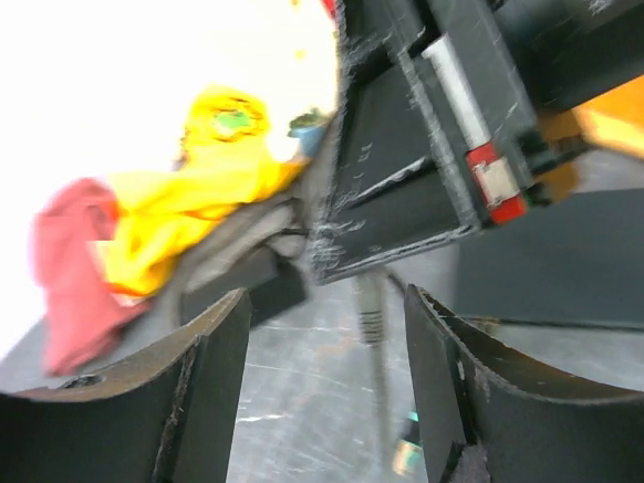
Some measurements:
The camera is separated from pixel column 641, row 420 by 3.9 centimeters.
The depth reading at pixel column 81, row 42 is 52.3 centimeters.
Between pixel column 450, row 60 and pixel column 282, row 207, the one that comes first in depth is pixel column 450, row 60.
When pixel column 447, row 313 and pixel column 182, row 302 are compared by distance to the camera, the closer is pixel column 447, row 313.
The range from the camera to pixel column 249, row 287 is 38.1 centimeters.
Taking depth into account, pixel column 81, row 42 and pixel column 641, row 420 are 63.3 centimeters apart.
